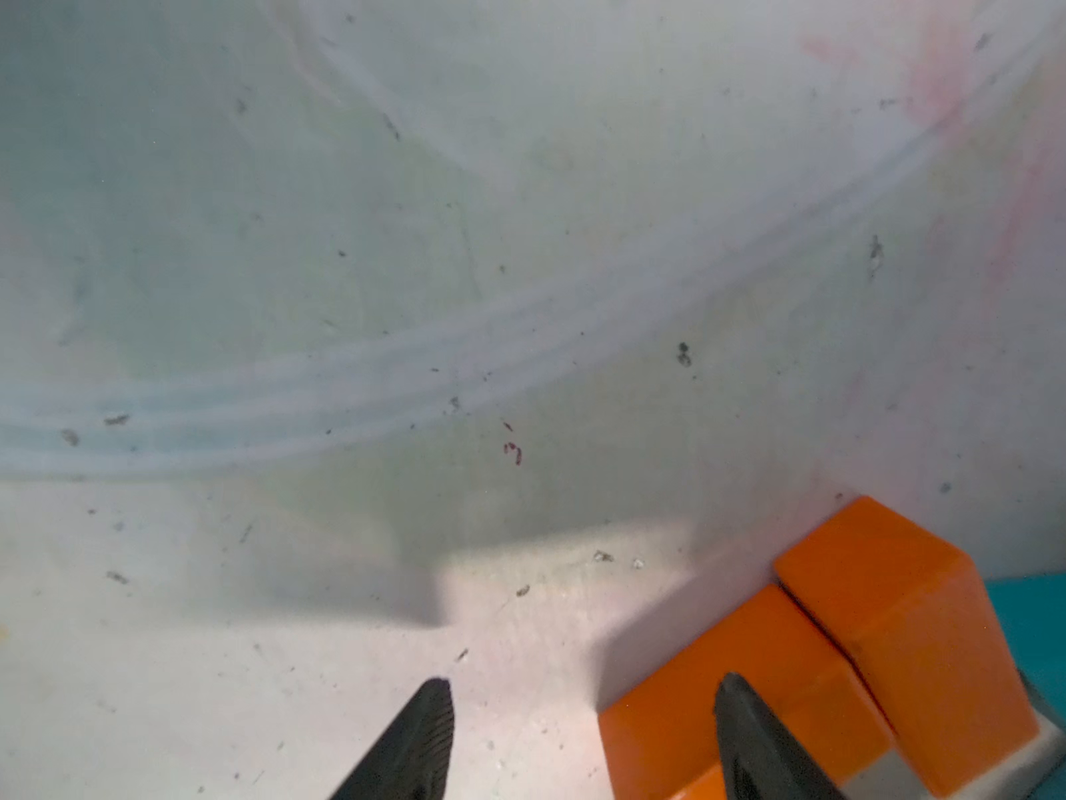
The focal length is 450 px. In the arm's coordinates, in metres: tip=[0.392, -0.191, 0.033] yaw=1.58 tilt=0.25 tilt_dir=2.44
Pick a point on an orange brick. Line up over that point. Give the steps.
Orange brick: at (773, 646)
Where the gripper would land: (573, 612)
Gap right in the picture: about 0.046 m
Gap up in the picture: about -0.003 m
Picture right, in the arm's axes = (cos(yaw), sin(yaw)) = (cos(1.58), sin(1.58)) = (-0.009, 1.000)
Picture up, in the arm's axes = (-sin(yaw), cos(yaw)) = (-1.000, -0.009)
Move = gap right * picture right + gap up * picture up = 0.046 * (-0.009, 1.000) + (-0.003) * (-1.000, -0.009) = (0.003, 0.046) m
Goal = tip + move = (0.392, -0.191) + (0.003, 0.046) = (0.395, -0.145) m
Length of the move = sqrt(0.003^2 + 0.046^2) = 0.046 m
Already lined up (within 0.02 m)? 0.046 >= 0.02, so no
